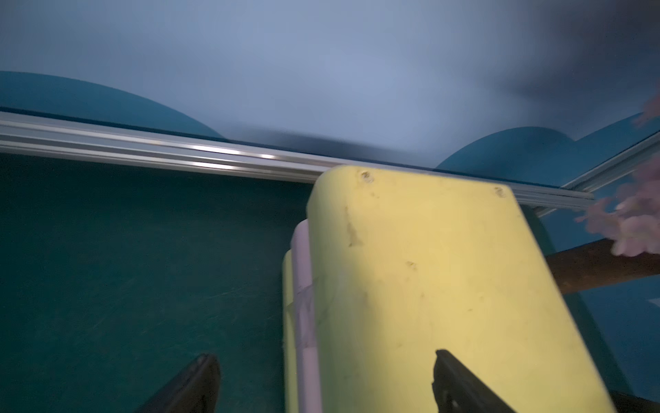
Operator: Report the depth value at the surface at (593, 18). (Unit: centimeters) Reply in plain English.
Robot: Looking through the camera, the surface at (593, 18) is about 26.9 cm away.
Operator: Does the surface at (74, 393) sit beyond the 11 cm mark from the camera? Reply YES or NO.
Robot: YES
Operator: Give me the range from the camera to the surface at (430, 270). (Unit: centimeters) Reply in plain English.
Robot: The camera is separated from the surface at (430, 270) by 15.5 cm.
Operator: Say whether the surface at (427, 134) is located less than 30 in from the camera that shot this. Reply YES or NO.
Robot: YES
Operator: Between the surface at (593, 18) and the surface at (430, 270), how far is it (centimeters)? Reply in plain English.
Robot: The segment joining the surface at (430, 270) and the surface at (593, 18) has a length of 36.6 cm.
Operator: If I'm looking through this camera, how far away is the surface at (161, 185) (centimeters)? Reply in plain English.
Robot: From the viewpoint of this photo, the surface at (161, 185) is 34.0 cm away.
